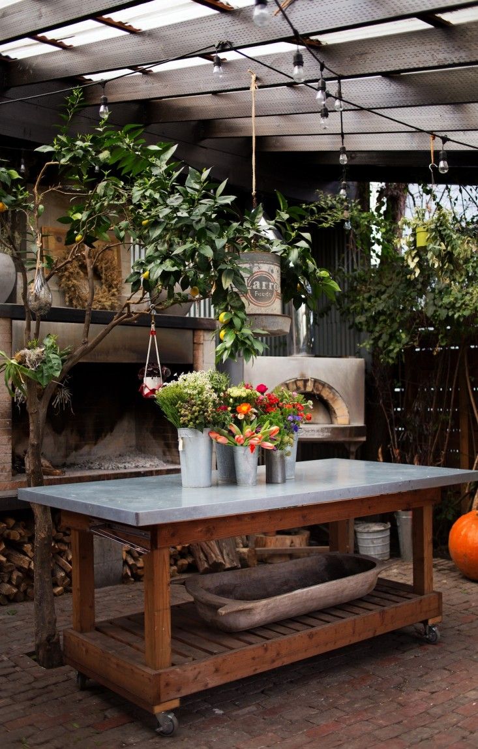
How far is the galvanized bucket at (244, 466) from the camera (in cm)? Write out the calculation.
Edges: (245, 446), (245, 486)
Actual span ≈ 22.3 cm
Span in the image = 486 − 446 = 40 px
Focal length ≈ 770 px
Distance from the camera = focal length × actual span ÷ span in the image = 770 × 22.3 ÷ 40 = 429.3 cm
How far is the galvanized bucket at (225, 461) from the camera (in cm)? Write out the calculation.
Edges: (223, 445), (227, 484)
Actual span ≈ 22.6 cm
Span in the image = √((227 − 223)² + (484 − 445)²) = 39 px
Distance from the camera = focal length × actual span ÷ span in the image = 770 × 22.6 ÷ 39 = 446.2 cm
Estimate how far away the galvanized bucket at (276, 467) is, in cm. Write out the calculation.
Edges: (274, 450), (275, 484)
Actual span ≈ 19.4 cm
Span in the image = √((275 − 274)² + (484 − 450)²) = 34 px
Distance from the camera = focal length × actual span ÷ span in the image = 770 × 19.4 ÷ 34 = 439.4 cm
